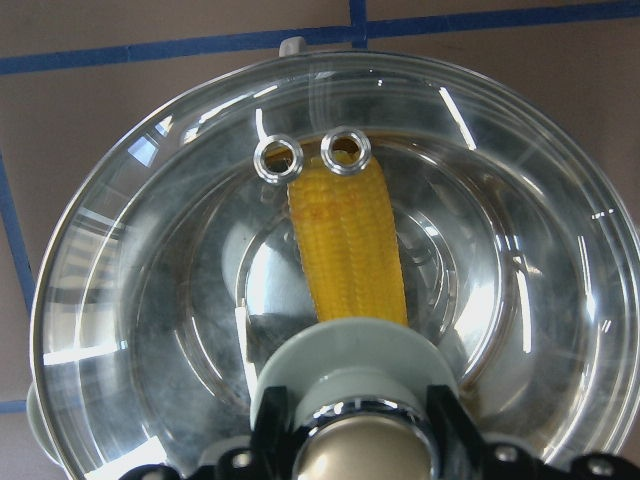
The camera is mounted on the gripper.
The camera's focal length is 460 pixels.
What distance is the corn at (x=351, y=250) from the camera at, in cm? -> around 22.3 cm
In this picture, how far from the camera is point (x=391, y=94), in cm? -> around 17.3 cm
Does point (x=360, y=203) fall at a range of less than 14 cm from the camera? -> no
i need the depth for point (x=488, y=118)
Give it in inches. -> around 7.0 in
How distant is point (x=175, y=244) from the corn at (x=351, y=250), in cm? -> around 8.1 cm
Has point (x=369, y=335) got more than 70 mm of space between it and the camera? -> yes
